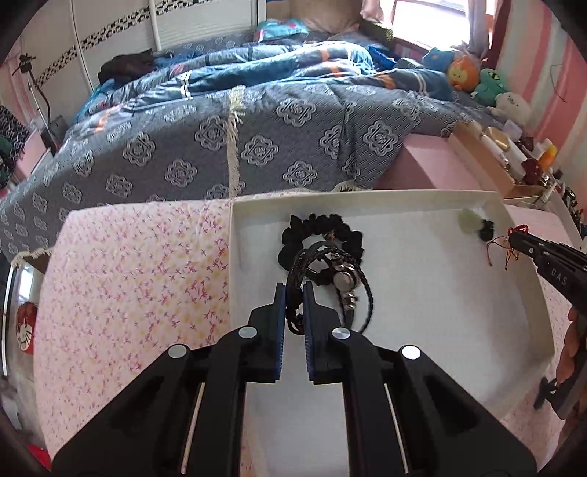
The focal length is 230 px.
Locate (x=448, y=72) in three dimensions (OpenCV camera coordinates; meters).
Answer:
(0.801, -0.832, 0.733)

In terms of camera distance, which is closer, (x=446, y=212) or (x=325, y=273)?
(x=325, y=273)

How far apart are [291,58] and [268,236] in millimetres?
974

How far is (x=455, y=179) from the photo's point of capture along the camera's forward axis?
397 mm

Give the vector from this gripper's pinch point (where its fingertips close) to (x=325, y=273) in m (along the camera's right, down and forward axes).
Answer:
(0.025, -0.005, 0.040)

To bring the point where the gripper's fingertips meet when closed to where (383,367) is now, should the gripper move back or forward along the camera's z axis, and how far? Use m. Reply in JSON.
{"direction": "back", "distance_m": 0.069}

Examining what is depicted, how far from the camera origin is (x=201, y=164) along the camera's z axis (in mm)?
452

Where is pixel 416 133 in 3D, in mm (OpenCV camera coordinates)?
(312, -254, 470)

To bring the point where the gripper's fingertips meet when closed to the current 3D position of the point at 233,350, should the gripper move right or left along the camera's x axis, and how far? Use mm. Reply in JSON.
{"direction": "left", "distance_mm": 19}

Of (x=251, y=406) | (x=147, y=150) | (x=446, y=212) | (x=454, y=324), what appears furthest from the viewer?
(x=147, y=150)

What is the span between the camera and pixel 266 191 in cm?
56.5

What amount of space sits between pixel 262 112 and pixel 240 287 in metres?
0.365

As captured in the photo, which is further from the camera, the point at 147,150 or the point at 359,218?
the point at 147,150

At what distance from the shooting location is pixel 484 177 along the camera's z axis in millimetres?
380

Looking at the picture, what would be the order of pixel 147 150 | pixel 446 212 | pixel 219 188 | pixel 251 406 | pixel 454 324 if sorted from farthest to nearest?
pixel 219 188
pixel 147 150
pixel 446 212
pixel 454 324
pixel 251 406

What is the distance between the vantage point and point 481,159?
0.376 metres

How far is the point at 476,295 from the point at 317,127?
0.421 meters

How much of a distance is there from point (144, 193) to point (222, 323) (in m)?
0.466

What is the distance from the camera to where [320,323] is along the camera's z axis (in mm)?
85

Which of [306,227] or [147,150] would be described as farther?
[147,150]

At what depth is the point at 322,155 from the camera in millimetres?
503

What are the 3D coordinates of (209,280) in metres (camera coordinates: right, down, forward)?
(-0.069, 0.038, 0.175)

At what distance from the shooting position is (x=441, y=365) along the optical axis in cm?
13.6

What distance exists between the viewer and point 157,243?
0.191 m

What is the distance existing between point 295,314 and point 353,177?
483 millimetres

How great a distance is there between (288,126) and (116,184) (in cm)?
42.7

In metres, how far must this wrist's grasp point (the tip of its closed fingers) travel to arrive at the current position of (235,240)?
0.067
